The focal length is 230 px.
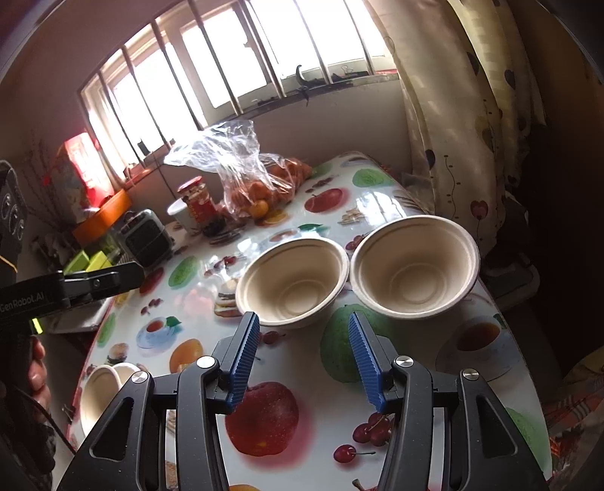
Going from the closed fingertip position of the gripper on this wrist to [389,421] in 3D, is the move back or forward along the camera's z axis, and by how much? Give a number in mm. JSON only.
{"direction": "forward", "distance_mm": 21}

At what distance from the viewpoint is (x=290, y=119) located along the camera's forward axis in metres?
0.59

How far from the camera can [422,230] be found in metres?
0.23

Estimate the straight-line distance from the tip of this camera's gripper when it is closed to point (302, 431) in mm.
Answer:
126

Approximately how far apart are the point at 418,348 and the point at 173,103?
86.7cm

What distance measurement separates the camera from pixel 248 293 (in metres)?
0.27

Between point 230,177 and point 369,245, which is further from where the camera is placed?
point 230,177

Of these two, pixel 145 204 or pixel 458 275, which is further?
pixel 145 204

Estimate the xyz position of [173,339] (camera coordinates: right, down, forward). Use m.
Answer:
(-0.200, 0.128, 0.307)

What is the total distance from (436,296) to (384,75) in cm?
65.3

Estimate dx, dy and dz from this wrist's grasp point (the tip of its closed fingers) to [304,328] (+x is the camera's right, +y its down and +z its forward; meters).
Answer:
(0.002, 0.044, 0.125)

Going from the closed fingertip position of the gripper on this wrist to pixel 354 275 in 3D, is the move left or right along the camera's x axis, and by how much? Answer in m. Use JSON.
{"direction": "right", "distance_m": 0.050}

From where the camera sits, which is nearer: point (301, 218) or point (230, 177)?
point (301, 218)

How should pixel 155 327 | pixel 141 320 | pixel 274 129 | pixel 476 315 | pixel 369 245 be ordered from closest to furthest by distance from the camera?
pixel 476 315 → pixel 369 245 → pixel 155 327 → pixel 141 320 → pixel 274 129

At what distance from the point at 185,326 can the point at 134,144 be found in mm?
738

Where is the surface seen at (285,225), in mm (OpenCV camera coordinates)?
(-31, -60, 438)

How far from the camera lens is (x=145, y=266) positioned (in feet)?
1.62

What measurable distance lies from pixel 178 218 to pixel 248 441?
1.714 feet

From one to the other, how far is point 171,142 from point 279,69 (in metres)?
0.43

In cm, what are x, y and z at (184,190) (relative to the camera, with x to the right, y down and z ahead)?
(-25.4, -14.4, 44.5)

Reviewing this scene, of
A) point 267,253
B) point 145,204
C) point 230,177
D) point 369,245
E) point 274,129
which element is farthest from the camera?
point 145,204

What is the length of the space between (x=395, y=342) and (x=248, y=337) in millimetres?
162

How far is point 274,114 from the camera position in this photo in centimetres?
57.7

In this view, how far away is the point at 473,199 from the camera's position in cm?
37.1

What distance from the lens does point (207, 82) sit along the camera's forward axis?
559 millimetres

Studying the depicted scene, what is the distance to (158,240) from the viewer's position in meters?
0.50

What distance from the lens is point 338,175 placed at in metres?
0.51
